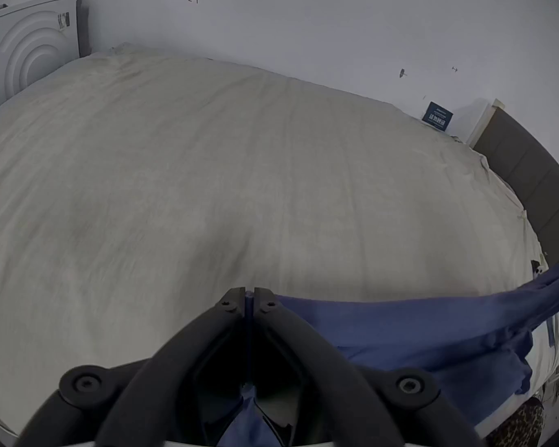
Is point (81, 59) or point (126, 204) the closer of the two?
point (126, 204)

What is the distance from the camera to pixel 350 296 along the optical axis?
28.3 centimetres

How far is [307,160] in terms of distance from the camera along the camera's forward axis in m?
0.426

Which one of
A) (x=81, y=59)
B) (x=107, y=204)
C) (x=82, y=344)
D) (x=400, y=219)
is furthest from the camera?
(x=81, y=59)

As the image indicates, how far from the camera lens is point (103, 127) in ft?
1.096

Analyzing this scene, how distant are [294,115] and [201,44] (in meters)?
0.668

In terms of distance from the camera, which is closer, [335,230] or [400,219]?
[335,230]

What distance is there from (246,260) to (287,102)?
0.502m

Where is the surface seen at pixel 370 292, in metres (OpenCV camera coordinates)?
(0.123, 0.095, 0.293)

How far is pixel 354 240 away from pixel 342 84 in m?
0.869

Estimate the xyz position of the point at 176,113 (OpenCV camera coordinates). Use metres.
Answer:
(-0.218, -0.232, 0.417)

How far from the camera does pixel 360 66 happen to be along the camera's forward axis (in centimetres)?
82.2

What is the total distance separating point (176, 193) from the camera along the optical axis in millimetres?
299

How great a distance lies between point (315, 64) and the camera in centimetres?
83.3

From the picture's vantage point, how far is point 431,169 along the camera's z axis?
586 millimetres

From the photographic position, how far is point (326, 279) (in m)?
0.288

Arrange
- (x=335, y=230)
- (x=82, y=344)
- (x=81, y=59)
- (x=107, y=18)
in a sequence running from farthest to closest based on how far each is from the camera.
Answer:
1. (x=107, y=18)
2. (x=81, y=59)
3. (x=335, y=230)
4. (x=82, y=344)

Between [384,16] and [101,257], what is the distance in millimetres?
1184

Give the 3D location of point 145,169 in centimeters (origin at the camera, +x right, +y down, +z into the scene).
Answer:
(-20.4, -7.8, 30.5)

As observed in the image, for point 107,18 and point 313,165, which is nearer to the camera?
point 313,165

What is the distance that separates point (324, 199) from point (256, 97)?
0.383 metres

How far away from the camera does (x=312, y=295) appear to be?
0.270 meters

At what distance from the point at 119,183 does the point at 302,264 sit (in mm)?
282
